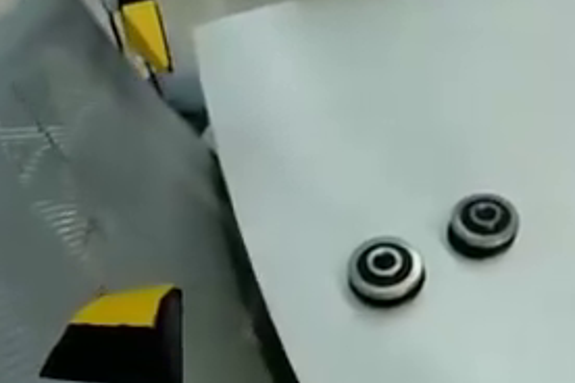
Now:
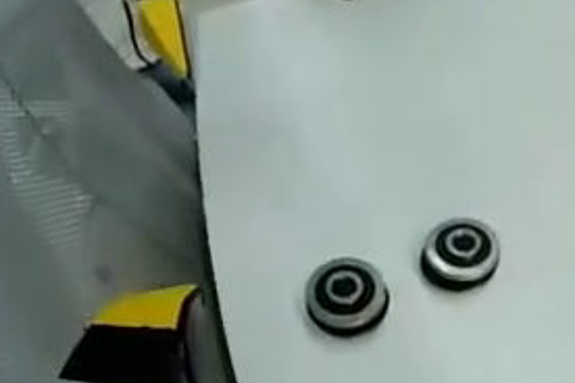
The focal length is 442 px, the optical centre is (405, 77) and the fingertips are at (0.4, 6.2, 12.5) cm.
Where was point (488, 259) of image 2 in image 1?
[509, 227]
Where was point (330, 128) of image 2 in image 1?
[343, 122]
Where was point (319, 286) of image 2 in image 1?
[361, 262]
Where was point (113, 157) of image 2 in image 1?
[137, 163]
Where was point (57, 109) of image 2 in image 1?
[81, 122]
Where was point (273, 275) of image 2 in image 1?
[313, 255]
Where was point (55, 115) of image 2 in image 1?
[79, 128]
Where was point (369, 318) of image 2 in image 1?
[408, 289]
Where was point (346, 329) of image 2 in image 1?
[388, 301]
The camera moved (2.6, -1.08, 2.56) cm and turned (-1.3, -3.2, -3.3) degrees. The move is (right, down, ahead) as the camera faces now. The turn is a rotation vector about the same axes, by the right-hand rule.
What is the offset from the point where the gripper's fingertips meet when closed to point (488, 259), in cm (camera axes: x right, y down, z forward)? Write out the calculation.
Match in image 1: (509, 227)
Lens distortion: large, but it mostly cancels out here
Corrected for the turn = (509, 227) rotated by (1.3, 3.2, 3.3) degrees = (526, 224)
Shift in x = 526 - 488 = 38 px
Pixels from centre = 526 - 405 = 121 px
Depth = (focal length * move right - pixels from centre * move ahead) / shift = (442 * 2.6 - 121 * 2.56) / 38 = (1149.2 - 309.76) / 38 = 839.44 / 38 = 22.1 cm
Right of the camera ≈ 4.5 cm
Down from the camera ≈ 9.8 cm
Offset = (right, down, depth) - fingertips = (4.5, 9.8, 22.1) - (0.4, 6.2, 12.5) = (4.1, 3.6, 9.6) cm
Would closing now pinch that exact spot? no
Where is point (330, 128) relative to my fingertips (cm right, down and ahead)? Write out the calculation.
Match in image 1: (343, 122)
Lens distortion: small
Corrected for the turn = (343, 122) rotated by (1.3, 3.2, 3.3) degrees = (366, 109)
Shift in x = 366 - 330 = 36 px
Pixels from centre = 366 - 405 = -39 px
Depth = (focal length * move right - pixels from centre * move ahead) / shift = (442 * 2.6 - (-39) * 2.56) / 36 = (1149.2 - (-99.84)) / 36 = 1249.04 / 36 = 34.7 cm
Right of the camera = (x - centre x) * depth / focal length = (330 - 405) * 34.7 / 442 = -5.9 cm
Down from the camera = (y - centre y) * depth / focal length = (128 - 77) * 34.7 / 442 = 4.0 cm
Offset = (right, down, depth) - fingertips = (-5.9, 4.0, 34.7) - (0.4, 6.2, 12.5) = (-6.3, -2.2, 22.2) cm
Would closing now pinch that exact spot? no
